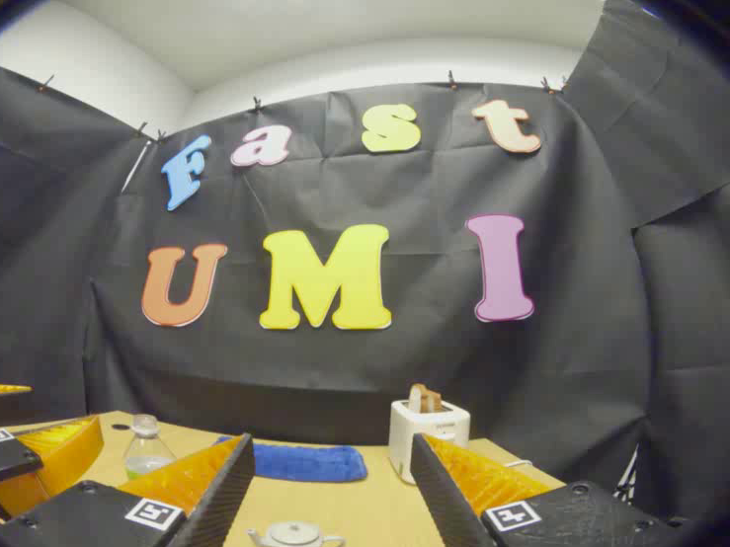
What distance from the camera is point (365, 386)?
0.718 meters

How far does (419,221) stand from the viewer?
0.839 m

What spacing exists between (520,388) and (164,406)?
1021mm

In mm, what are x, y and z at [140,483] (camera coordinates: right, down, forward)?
(-80, 85, 65)

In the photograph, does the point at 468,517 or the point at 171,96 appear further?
the point at 171,96

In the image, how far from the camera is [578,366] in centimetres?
63.3

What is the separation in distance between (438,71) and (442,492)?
7.083ft

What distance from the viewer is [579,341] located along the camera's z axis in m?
0.652

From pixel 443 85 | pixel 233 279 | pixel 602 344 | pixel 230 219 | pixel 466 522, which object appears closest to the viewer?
pixel 466 522

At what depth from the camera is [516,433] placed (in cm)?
64.3

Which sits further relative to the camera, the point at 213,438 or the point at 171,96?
the point at 171,96

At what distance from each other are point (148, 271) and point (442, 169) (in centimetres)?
103.8

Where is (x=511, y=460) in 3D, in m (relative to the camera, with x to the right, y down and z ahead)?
(0.344, 0.462, 0.527)

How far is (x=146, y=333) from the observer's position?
0.806m

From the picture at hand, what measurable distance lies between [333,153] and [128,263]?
0.858 m

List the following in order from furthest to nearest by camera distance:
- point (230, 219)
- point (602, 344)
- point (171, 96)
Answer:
point (171, 96)
point (230, 219)
point (602, 344)

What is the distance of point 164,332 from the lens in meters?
0.805

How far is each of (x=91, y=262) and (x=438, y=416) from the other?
130.9 cm

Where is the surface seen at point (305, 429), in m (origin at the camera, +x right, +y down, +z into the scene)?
(-0.147, 0.455, 0.701)

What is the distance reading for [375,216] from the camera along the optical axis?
869 millimetres

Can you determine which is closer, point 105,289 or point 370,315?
point 370,315

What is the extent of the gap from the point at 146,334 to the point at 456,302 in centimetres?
93.2

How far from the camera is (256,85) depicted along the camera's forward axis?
6.005ft
